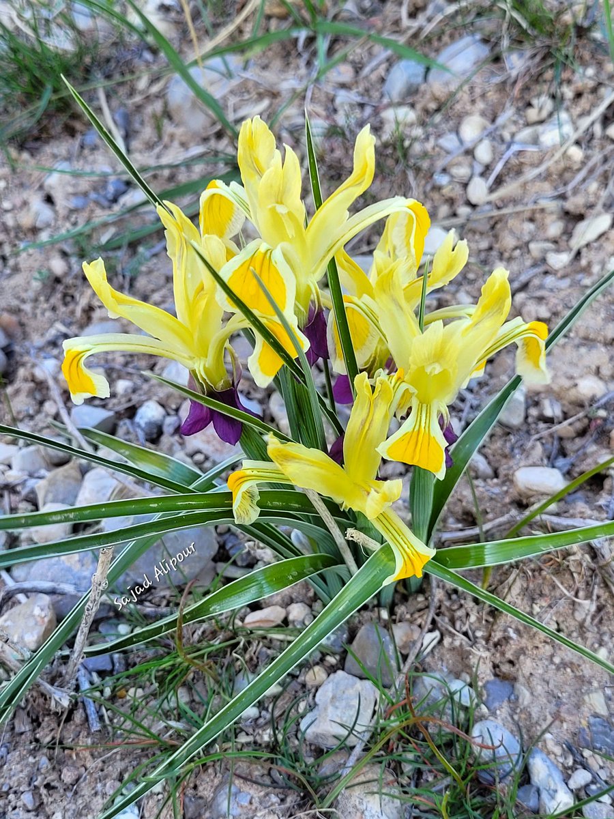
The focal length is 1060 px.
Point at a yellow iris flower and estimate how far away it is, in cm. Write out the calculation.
Pixel: (290, 213)
Endpoints: (239, 167), (340, 249)
Size in pixels = √((340 - 239)² + (249 - 167)²) = 130 px
Physical size ≈ 4.1 cm
Depth = focal length × physical size / size in pixels = 1060 × 4.1 / 130 = 33.4 cm
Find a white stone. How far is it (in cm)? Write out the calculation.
Pixel: (340, 711)
Endpoints: (312, 742), (368, 680)
Size in pixels = √((368 - 312)² + (742 - 680)²) = 84 px
Physical size ≈ 3.0 cm
Depth = focal length × physical size / size in pixels = 1060 × 3.0 / 84 = 37.9 cm
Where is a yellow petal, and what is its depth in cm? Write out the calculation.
Pixel: (105, 344)
Endpoints: (62, 372), (164, 344)
Size in pixels = √((164 - 62)² + (372 - 344)²) = 106 px
Physical size ≈ 3.4 cm
Depth = focal length × physical size / size in pixels = 1060 × 3.4 / 106 = 34.0 cm
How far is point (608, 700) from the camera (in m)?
0.375
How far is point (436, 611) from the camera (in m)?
0.405
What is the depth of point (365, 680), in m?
0.388
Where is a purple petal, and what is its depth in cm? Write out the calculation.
Pixel: (316, 335)
Endpoints: (314, 306), (314, 363)
Size in pixels = 363 - 306 = 57 px
Physical size ≈ 1.9 cm
Depth = focal length × physical size / size in pixels = 1060 × 1.9 / 57 = 35.3 cm
